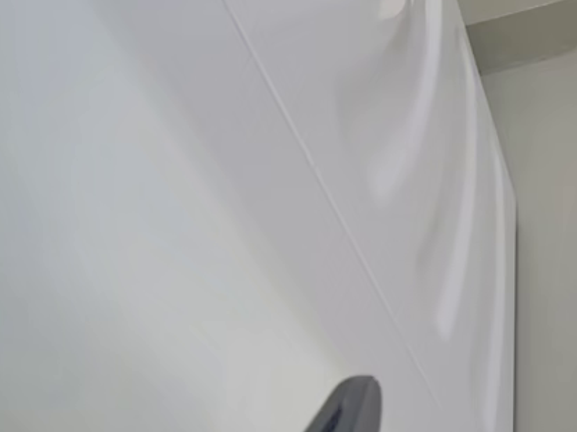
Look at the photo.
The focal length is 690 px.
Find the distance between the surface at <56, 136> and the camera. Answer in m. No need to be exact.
0.20 meters or so.
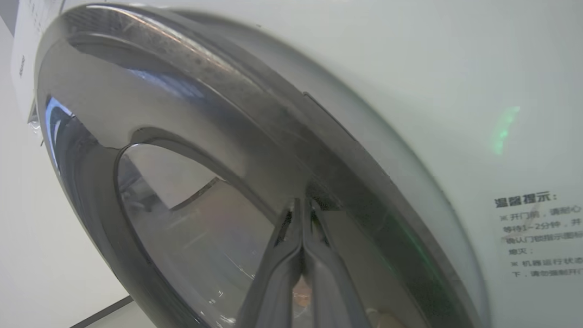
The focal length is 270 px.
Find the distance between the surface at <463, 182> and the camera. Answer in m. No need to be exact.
0.11 meters or so.
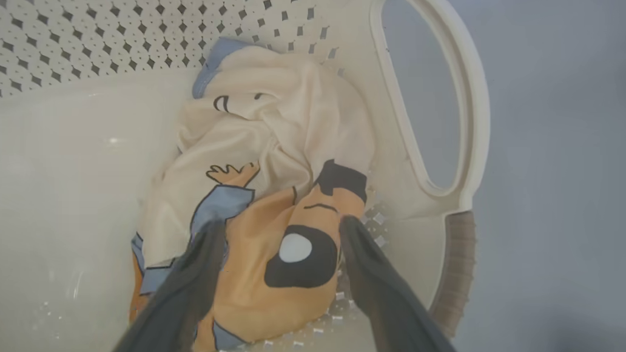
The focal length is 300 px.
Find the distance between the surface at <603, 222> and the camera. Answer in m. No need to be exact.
0.39 meters or so.
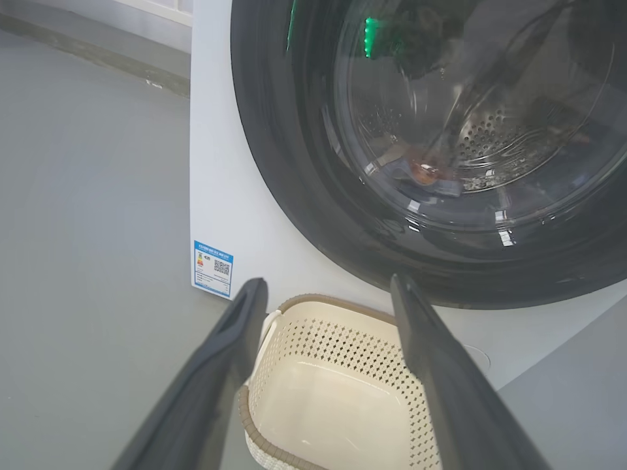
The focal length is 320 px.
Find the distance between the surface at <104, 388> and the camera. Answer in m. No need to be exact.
0.43 meters or so.
